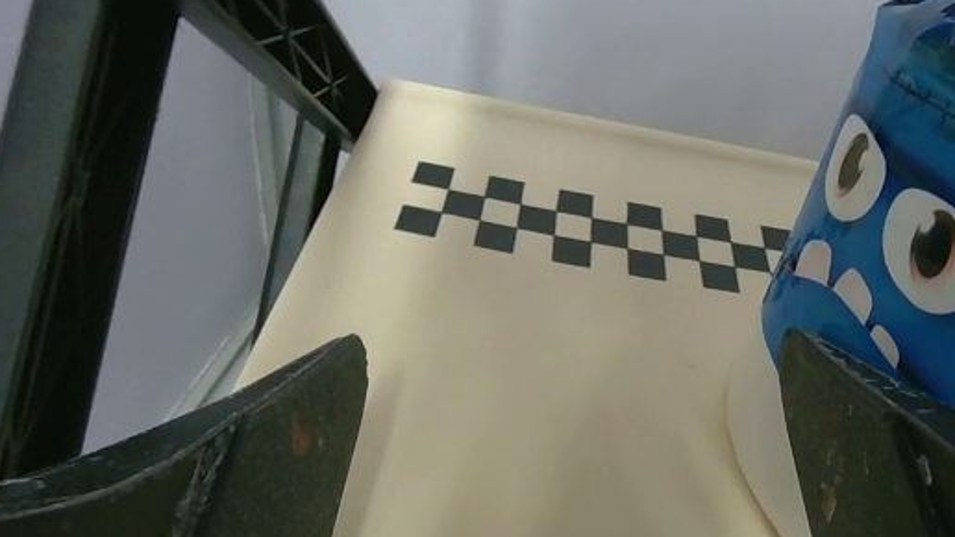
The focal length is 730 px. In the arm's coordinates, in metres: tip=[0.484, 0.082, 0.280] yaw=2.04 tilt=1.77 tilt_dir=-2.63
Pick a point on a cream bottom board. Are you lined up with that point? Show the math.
Cream bottom board: pixel (556, 536)
Spot straight below the gripper: (546, 456)
Error right in the picture ~ 0.003 m
Error up in the picture ~ -0.021 m
Picture right, in the arm's axes = (cos(yaw), sin(yaw)) = (cos(2.04), sin(2.04)) = (-0.452, 0.892)
Picture up, in the arm's axes = (-sin(yaw), cos(yaw)) = (-0.892, -0.452)
Move = error right * picture right + error up * picture up = 0.003 * (-0.452, 0.892) + (-0.021) * (-0.892, -0.452) = (0.017, 0.012) m
Target = tip + move = (0.484, 0.082) + (0.017, 0.012) = (0.501, 0.094) m
Length of the move = sqrt(0.017**2 + 0.012**2) = 0.021 m
Lined up (within 0.02 m)? 0.021 >= 0.02, so no
